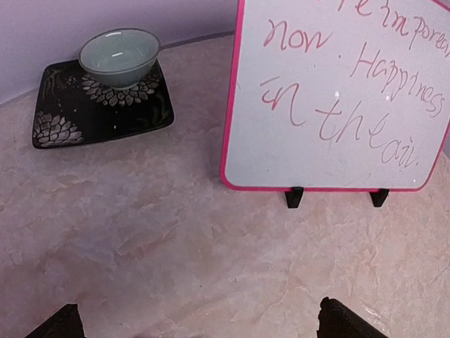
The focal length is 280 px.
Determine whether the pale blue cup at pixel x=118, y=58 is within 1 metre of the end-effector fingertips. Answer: yes
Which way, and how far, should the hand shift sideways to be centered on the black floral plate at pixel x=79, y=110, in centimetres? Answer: left 17.0 centimetres
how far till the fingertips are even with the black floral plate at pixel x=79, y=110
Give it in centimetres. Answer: 31.9 centimetres
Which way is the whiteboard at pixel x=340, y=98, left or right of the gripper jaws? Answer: right
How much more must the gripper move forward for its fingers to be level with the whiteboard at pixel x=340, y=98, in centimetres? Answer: 21.6 centimetres
